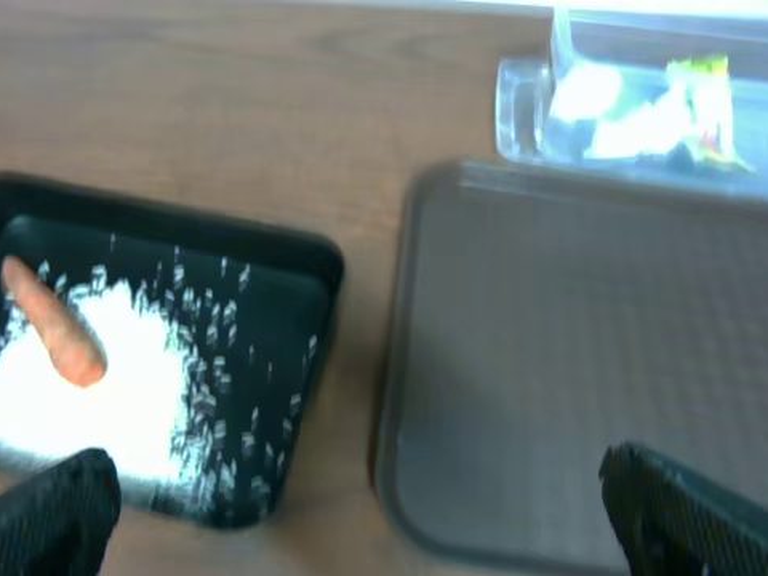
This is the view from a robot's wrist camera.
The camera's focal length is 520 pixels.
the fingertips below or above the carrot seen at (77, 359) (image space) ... below
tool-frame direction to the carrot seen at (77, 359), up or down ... down
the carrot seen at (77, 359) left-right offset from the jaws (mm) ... 163 left
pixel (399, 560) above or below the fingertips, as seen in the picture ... below
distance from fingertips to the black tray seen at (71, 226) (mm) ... 369
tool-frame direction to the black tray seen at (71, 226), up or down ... down
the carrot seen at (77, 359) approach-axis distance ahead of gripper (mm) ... 180
